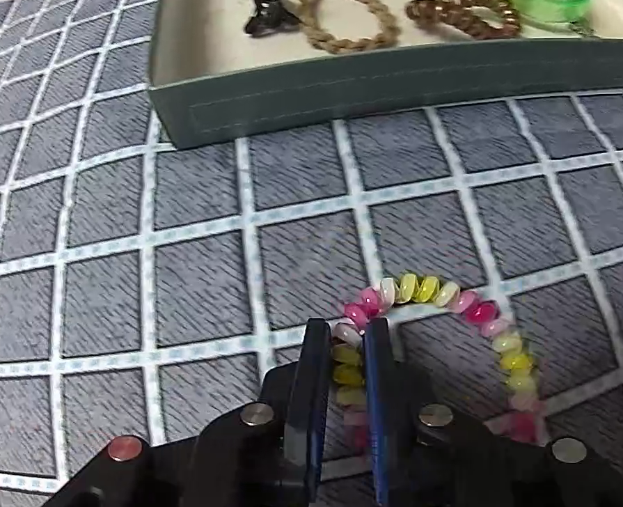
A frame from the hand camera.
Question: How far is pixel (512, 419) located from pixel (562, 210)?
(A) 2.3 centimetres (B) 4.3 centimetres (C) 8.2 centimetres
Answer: C

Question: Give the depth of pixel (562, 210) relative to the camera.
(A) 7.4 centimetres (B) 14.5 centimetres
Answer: B

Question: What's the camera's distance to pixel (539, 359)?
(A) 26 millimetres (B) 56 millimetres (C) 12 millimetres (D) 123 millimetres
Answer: D

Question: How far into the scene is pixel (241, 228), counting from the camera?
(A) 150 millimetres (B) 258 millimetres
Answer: A

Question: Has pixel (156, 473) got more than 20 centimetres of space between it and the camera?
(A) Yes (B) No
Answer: B

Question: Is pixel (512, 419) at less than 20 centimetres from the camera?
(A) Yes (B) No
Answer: A

